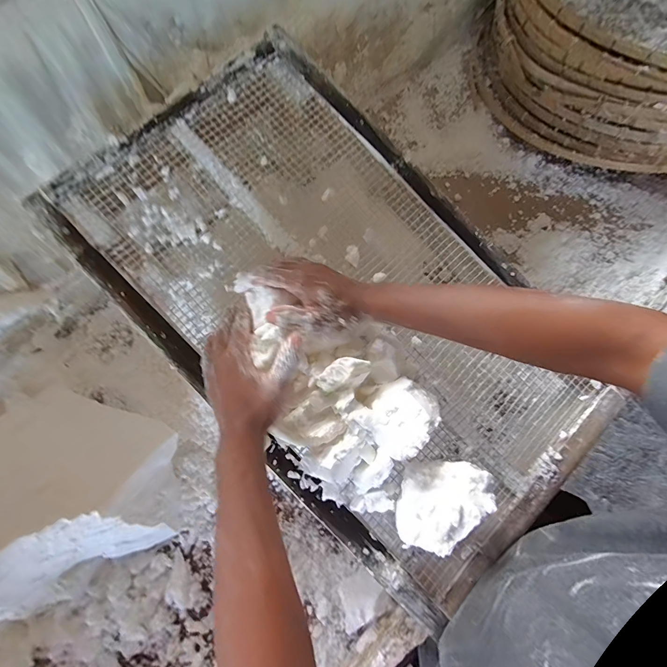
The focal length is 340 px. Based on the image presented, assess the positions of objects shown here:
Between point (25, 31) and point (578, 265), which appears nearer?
point (25, 31)

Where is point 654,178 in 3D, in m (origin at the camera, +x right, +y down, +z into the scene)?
(0.708, -0.341, 0.759)

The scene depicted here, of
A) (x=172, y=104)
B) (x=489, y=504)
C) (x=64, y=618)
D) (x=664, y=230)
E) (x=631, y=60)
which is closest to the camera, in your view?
(x=489, y=504)

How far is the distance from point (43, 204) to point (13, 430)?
1.266 feet

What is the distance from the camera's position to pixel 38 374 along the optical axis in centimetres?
65.5

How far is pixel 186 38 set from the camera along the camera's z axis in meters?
0.609

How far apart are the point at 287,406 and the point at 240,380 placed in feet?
0.251

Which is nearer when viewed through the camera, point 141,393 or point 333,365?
point 333,365

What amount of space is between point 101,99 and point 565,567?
87.3 cm

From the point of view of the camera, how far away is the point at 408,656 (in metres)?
0.458

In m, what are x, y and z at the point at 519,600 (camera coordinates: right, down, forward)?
(0.166, 0.238, 0.307)

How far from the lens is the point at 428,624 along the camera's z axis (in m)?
0.406

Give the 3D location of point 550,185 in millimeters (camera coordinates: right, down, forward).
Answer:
(491, -334, 777)

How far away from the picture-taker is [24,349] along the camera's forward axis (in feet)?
2.101

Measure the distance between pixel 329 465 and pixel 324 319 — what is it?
0.163 metres

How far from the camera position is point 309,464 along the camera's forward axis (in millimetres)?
400

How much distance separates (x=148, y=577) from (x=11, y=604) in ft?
0.554

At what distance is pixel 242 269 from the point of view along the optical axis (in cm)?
46.3

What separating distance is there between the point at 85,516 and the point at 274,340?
1.241ft

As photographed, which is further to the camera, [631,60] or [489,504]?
[631,60]

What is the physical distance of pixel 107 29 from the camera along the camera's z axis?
1.778 ft

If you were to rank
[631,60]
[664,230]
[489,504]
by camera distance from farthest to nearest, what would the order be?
[664,230] → [631,60] → [489,504]

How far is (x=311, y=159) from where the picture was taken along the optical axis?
491mm
